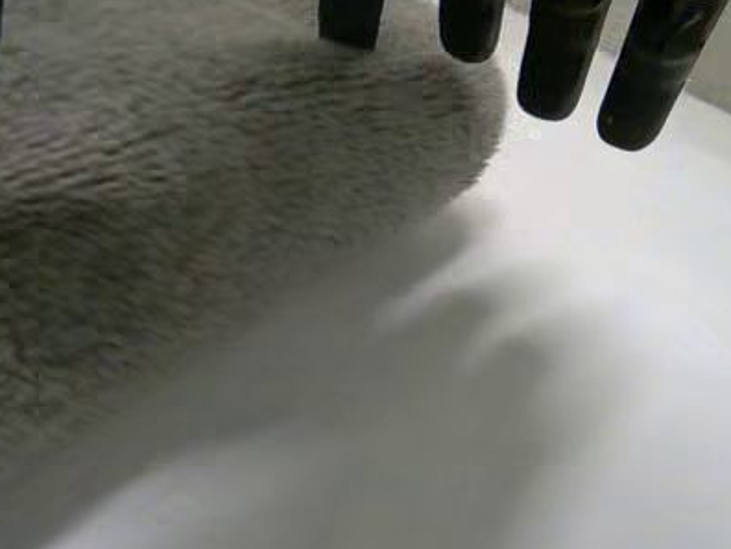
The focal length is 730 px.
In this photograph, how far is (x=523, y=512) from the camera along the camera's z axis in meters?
0.158

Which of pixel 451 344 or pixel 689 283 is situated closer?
pixel 451 344

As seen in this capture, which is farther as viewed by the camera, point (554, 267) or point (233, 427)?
point (554, 267)

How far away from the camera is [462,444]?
0.168 metres

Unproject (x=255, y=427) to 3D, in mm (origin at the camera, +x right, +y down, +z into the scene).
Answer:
(-24, 33, 156)

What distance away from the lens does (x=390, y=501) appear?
5.88 inches

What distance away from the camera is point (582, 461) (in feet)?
0.577

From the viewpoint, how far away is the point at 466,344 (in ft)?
0.655

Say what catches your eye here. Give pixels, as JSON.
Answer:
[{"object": "towel", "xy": [170, 189]}]

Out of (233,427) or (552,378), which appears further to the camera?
(552,378)

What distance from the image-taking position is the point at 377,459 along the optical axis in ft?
0.516

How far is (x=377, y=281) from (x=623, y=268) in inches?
4.09

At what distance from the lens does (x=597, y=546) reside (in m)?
0.156

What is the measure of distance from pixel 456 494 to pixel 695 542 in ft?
0.189

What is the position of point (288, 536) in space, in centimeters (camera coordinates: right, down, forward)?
(-1.5, 5.0, 13.6)

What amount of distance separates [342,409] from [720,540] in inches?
3.64

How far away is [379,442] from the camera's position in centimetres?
16.1

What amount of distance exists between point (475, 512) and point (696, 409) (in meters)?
0.089
